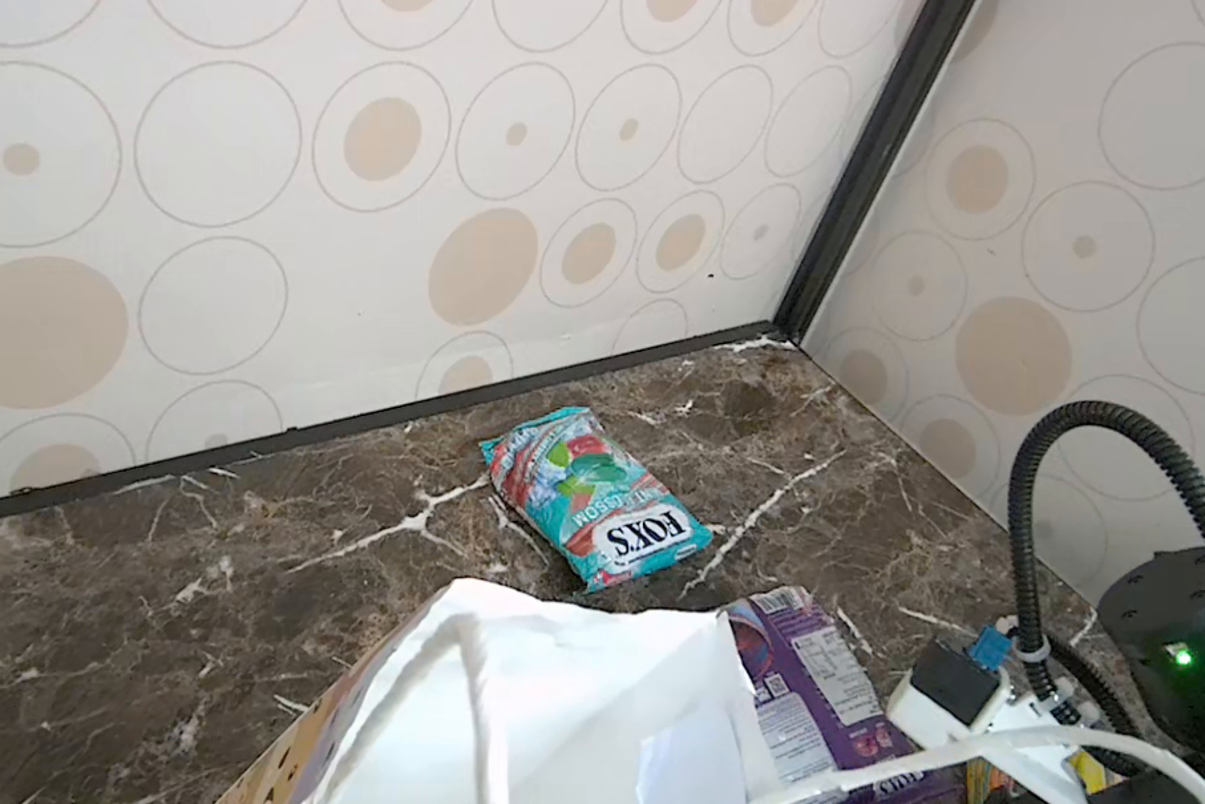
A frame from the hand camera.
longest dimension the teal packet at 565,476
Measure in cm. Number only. 14.0
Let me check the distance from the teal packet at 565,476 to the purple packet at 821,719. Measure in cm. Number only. 22.4
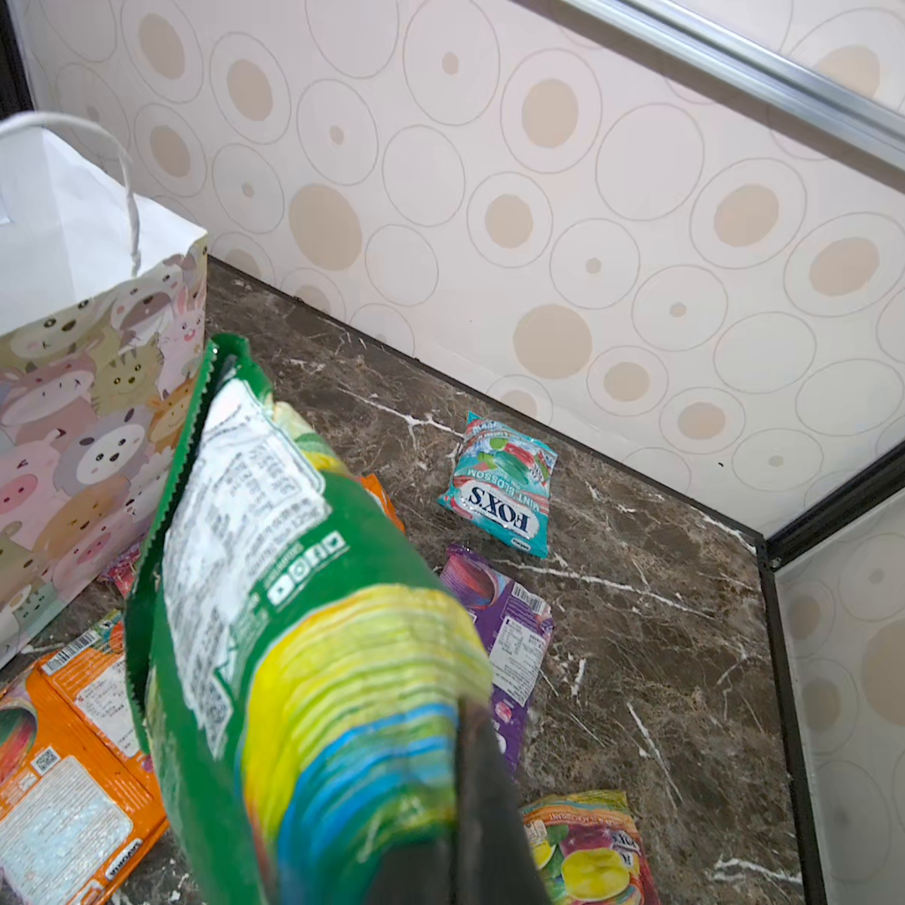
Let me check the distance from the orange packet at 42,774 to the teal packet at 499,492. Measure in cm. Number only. 42.1
